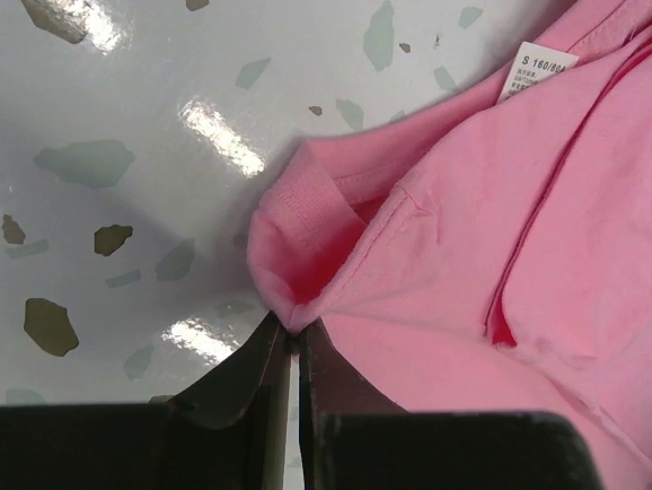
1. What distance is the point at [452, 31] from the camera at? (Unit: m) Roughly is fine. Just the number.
0.17
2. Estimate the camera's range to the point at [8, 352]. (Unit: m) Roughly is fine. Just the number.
0.13
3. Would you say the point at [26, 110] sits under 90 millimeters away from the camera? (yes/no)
No.
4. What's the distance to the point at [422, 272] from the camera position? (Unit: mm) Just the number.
185
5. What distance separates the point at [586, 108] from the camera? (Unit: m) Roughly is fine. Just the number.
0.20
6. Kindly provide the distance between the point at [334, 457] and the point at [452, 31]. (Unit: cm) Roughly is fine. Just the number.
17
